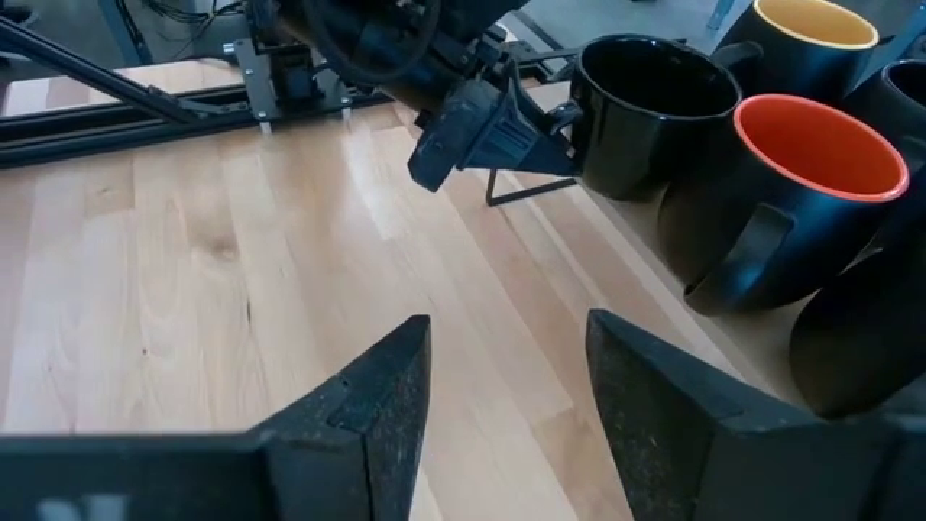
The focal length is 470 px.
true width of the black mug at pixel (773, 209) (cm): 9
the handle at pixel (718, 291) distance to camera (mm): 257
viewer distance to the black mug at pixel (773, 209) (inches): 9
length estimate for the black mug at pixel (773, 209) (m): 0.14
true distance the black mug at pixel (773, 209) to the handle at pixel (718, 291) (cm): 5
